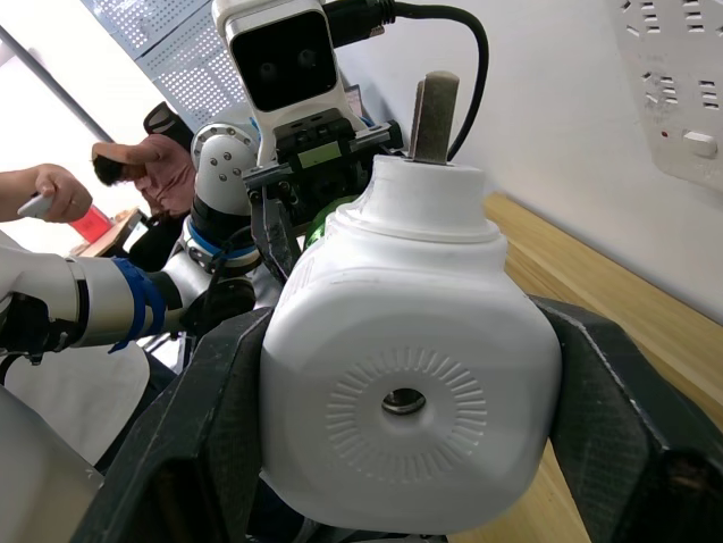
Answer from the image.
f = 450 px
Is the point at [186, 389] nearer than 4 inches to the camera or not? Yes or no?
Yes
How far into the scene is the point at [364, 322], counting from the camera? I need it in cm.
7.4 centimeters
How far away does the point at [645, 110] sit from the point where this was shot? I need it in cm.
27.0 centimeters
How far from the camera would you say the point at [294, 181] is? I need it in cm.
20.2 centimeters
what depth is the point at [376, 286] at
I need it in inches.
2.9 inches
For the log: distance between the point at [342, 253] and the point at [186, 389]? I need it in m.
0.034 meters
